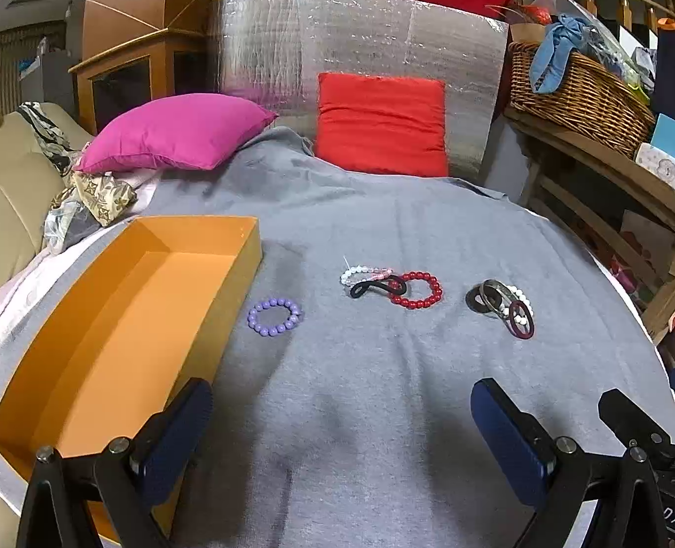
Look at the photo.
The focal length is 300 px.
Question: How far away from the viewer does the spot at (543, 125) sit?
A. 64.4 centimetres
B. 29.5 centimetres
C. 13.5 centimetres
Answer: A.

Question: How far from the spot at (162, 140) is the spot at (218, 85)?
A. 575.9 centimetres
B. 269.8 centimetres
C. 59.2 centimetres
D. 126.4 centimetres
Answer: C.

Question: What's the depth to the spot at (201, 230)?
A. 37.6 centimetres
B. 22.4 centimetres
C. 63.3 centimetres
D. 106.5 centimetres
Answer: A.

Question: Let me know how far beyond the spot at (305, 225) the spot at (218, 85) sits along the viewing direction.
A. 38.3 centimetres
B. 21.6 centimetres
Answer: A.

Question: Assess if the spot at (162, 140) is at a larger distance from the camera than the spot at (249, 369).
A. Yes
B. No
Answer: A.

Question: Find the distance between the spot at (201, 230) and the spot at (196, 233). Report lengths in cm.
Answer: 1.1 centimetres.

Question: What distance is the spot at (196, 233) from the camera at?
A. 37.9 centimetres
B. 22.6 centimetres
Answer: A.

